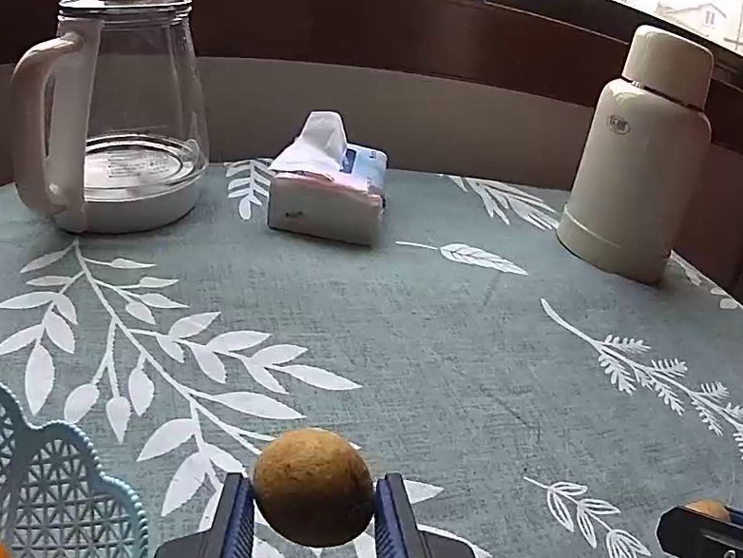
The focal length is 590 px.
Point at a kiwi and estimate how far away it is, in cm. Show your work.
Position in the image: (314, 501)
Edges: (311, 428), (315, 547)
Size in the image = sqrt((315 - 311)^2 + (547 - 428)^2) = 119 px
Actual size ≈ 2.7 cm
Distance from the camera = focal length * actual size / size in the image = 590 * 2.7 / 119 = 13.4 cm
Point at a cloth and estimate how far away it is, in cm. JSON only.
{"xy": [411, 342], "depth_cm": 36.8}
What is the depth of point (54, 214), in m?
0.44
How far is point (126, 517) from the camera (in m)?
0.18
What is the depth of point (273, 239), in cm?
46.4
